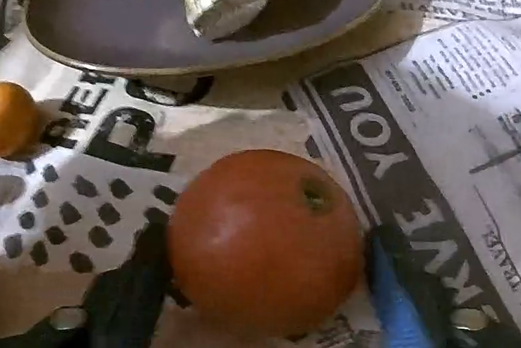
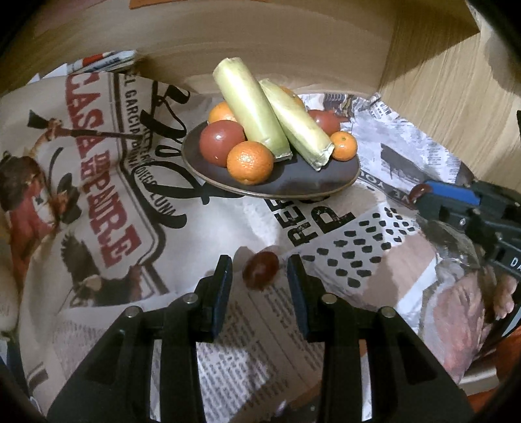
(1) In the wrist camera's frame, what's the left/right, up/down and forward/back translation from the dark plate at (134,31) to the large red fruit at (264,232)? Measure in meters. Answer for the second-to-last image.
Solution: right 0.063 m, then down 0.070 m, then back 0.108 m
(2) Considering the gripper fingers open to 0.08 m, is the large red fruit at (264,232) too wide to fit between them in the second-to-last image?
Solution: no
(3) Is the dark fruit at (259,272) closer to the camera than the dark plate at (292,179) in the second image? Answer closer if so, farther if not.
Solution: closer
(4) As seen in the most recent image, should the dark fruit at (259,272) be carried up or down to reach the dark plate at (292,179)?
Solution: up
